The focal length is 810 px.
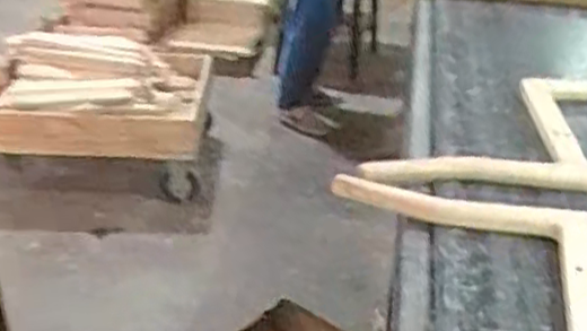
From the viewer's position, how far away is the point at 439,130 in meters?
1.626

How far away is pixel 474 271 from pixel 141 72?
1.397m

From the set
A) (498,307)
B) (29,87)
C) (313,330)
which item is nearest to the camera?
(498,307)

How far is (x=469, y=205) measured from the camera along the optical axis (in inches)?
51.20

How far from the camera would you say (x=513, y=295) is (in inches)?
43.01

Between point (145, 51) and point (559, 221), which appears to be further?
point (145, 51)

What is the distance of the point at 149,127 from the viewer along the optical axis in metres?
2.303

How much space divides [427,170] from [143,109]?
1146 mm

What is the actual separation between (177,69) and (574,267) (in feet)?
5.201

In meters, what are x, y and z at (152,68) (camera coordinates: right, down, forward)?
(-0.400, -0.278, 2.371)

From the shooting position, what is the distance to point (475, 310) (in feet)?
3.464

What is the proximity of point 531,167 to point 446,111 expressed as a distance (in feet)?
1.008

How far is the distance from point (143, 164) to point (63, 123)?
9.89 inches

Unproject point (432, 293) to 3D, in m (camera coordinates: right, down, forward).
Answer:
(0.188, 0.173, 1.076)

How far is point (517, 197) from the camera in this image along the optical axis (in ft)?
4.431

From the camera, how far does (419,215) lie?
129.8cm

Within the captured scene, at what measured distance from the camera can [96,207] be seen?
2.493 metres

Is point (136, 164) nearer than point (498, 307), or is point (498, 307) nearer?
point (498, 307)

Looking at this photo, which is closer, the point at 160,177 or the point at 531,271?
the point at 531,271

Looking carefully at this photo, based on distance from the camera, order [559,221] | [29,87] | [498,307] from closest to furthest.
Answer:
[498,307] < [559,221] < [29,87]

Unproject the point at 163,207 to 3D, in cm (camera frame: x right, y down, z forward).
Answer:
(-39.8, 12.9, 252.9)

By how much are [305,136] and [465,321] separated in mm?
1891

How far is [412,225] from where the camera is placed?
128.0 centimetres
